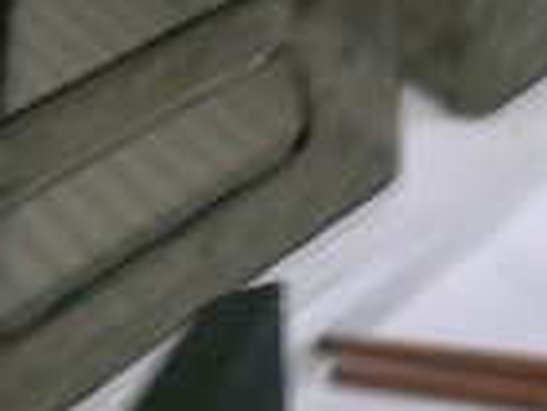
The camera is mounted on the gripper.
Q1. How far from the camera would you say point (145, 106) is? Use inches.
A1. The depth is 6.5 inches.

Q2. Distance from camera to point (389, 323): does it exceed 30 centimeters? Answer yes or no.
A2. No

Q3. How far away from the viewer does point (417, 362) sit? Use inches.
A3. Roughly 7.6 inches from the viewpoint.

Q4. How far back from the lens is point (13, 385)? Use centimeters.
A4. The depth is 18.3 centimeters.

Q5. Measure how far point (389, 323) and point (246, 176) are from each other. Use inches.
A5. Roughly 2.5 inches.

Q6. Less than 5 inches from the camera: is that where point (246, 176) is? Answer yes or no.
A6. No

